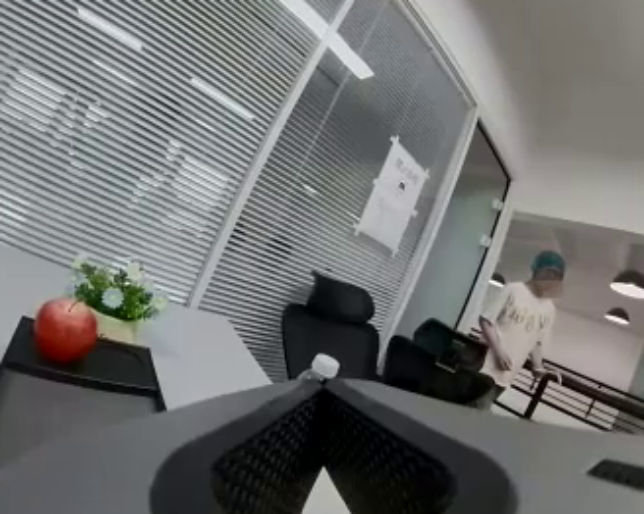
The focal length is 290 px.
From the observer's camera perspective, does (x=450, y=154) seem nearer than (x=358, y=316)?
No

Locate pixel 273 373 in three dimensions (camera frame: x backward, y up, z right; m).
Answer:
(-1.246, -0.509, -0.207)

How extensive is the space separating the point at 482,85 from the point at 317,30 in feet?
4.361

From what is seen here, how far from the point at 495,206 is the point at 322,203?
1815 millimetres

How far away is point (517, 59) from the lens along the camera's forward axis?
1.934 meters

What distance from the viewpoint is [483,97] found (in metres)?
1.687

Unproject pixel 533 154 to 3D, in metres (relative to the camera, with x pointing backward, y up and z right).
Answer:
(-2.278, 0.915, 1.946)

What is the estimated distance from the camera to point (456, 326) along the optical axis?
2.258m

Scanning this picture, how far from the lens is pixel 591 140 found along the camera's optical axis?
1.967 meters

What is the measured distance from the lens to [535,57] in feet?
6.793

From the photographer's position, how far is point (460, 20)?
4.617 feet

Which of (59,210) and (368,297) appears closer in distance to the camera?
(59,210)

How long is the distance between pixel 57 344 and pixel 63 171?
65.7 cm

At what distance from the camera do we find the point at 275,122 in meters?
0.970

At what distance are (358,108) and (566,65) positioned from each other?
8.192ft

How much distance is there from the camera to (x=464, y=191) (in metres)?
1.907

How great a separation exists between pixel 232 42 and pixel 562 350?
518.6 cm

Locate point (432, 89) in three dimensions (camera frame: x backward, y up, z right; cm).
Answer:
(-143.6, 92.8, 62.2)

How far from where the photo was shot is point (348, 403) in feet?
0.308

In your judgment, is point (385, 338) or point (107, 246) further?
point (385, 338)

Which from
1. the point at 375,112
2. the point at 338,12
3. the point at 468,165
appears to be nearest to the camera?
the point at 338,12

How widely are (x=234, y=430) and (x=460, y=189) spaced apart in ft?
6.874

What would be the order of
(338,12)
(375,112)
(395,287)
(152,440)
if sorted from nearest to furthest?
(152,440)
(338,12)
(375,112)
(395,287)
